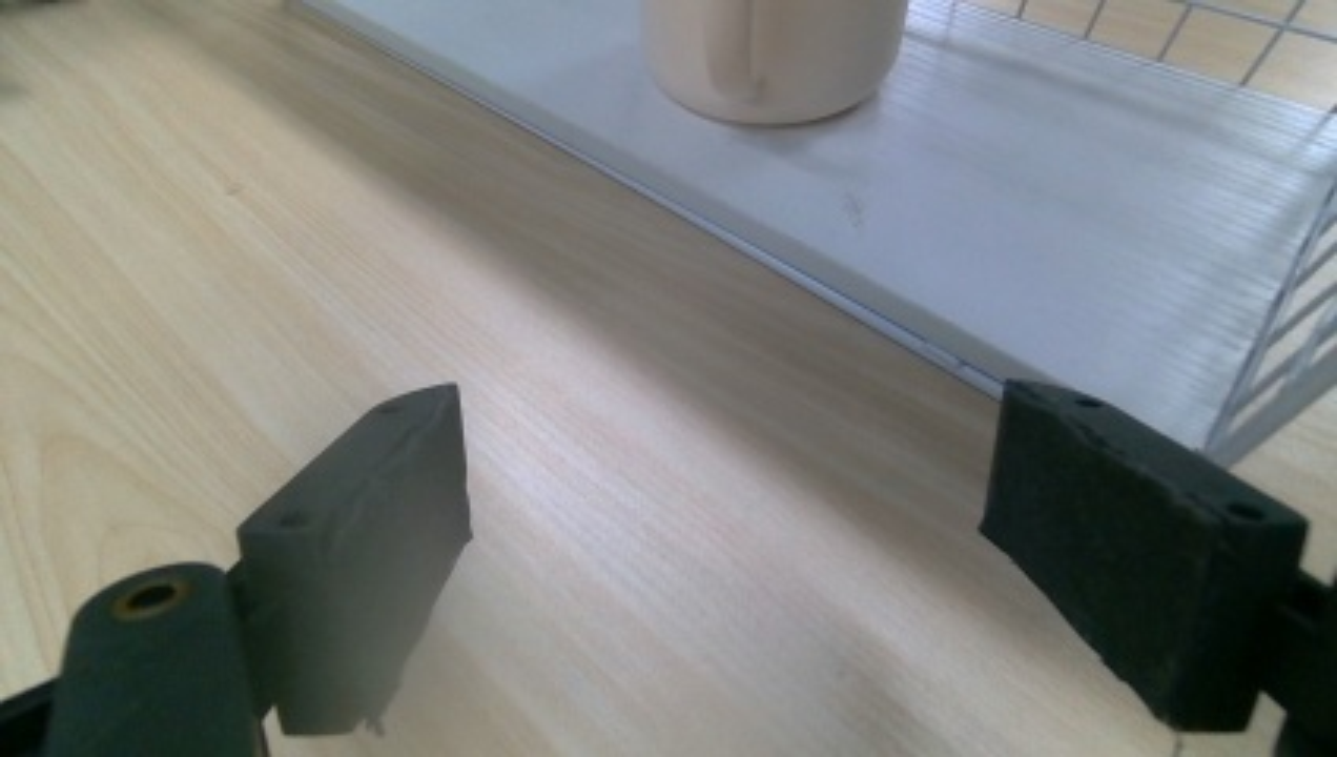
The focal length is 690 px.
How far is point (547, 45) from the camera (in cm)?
25.0
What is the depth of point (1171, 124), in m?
0.211
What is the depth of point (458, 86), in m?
0.261
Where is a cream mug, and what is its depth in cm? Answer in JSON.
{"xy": [764, 61], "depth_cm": 19.1}
